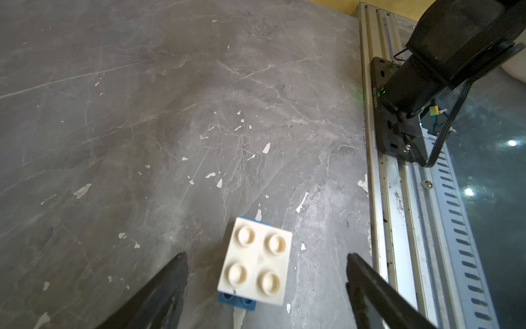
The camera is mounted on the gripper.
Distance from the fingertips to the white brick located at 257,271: 0.8 cm.
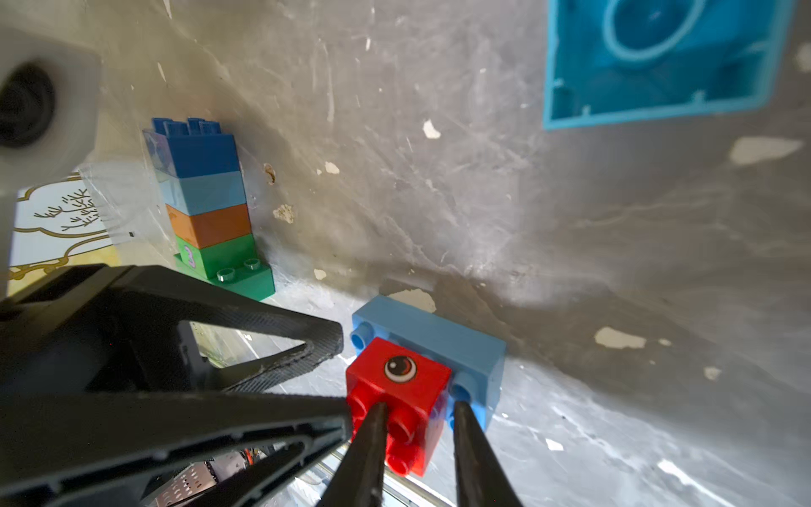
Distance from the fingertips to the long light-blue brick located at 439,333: 2.9 cm.
